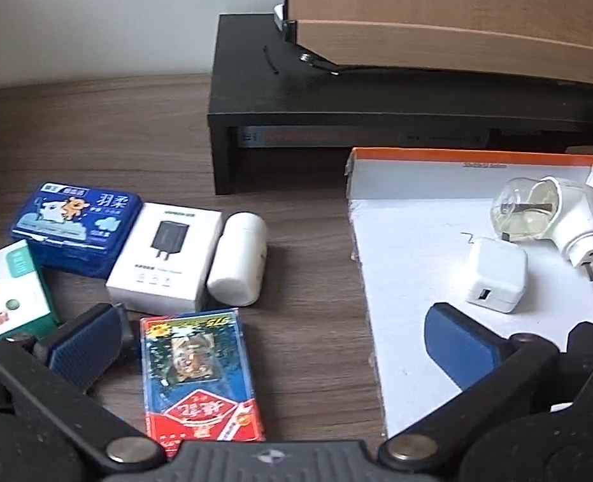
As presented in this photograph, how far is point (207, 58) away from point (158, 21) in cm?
7.0

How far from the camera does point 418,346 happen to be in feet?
0.933

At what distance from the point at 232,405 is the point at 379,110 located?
8.70 inches

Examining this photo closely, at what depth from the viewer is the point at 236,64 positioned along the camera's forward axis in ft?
1.192

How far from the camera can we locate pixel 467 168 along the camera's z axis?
0.352 m

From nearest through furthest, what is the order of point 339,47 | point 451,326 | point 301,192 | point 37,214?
point 451,326 < point 37,214 < point 339,47 < point 301,192

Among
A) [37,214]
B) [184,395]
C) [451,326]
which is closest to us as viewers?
[451,326]

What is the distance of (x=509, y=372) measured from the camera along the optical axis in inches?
3.29

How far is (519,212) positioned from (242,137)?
0.234 m

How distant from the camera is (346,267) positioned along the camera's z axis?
32.6cm

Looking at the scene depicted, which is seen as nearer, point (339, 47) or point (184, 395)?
point (184, 395)

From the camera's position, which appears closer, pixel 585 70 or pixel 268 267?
pixel 268 267

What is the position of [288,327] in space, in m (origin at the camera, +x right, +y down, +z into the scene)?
(-0.005, 0.054, 0.292)

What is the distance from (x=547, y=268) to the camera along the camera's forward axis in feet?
1.067

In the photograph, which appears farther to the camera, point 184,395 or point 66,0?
point 66,0

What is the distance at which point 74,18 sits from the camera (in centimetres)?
44.3

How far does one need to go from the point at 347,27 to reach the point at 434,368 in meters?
0.251

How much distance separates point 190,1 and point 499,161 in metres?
0.347

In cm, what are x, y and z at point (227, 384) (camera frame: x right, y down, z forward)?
(-3.6, 7.7, 24.4)

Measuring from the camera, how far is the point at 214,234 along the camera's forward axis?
0.307 m

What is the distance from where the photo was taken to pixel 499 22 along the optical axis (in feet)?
1.153

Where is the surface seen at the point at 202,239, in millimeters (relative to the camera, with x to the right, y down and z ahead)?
(-60, 0, 302)

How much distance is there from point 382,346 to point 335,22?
0.238 metres
